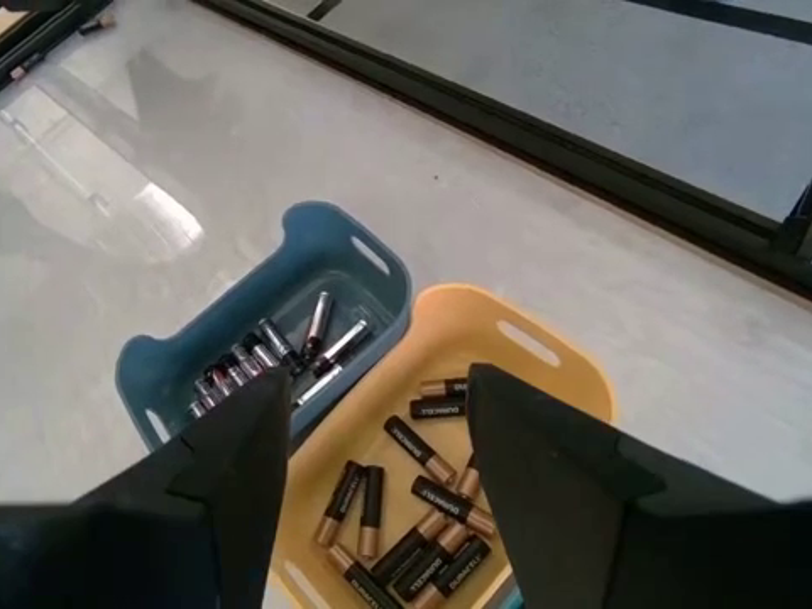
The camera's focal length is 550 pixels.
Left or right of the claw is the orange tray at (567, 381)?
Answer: right
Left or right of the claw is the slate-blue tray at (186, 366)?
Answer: left
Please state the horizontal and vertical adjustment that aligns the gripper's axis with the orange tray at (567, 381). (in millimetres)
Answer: 98mm to the right, 64mm down
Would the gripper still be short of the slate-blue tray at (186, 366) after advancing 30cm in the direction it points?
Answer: no
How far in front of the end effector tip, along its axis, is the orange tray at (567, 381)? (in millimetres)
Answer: 123mm
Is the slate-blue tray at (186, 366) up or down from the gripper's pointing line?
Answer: down
